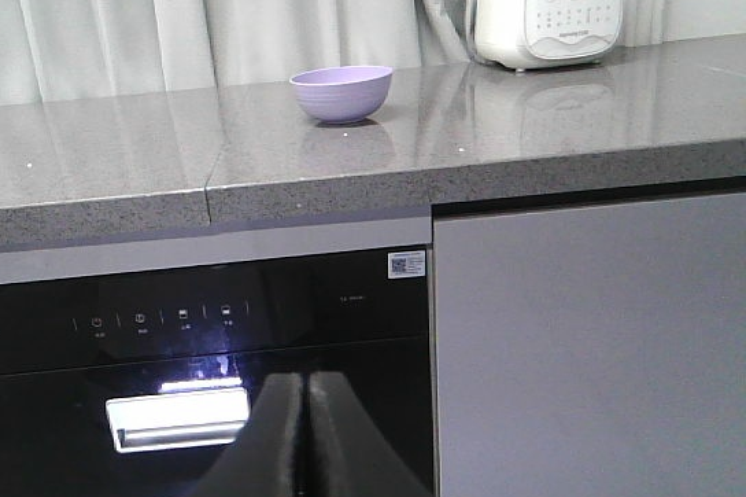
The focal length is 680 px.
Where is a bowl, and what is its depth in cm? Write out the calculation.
Position in the image: (339, 95)
Edges: (295, 94), (386, 94)
Size in pixels = 386 - 295 = 91 px
Physical size ≈ 11.3 cm
Depth = focal length * physical size / size in pixels = 680 * 11.3 / 91 = 84.4 cm
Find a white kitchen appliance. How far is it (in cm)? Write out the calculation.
Position in the image: (549, 10)
Edges: (476, 7), (621, 7)
Size in pixels = 621 - 476 = 145 px
Physical size ≈ 22.0 cm
Depth = focal length * physical size / size in pixels = 680 * 22.0 / 145 = 103.2 cm
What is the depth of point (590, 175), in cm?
67.1
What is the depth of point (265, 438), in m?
0.093
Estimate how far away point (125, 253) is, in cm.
71.2
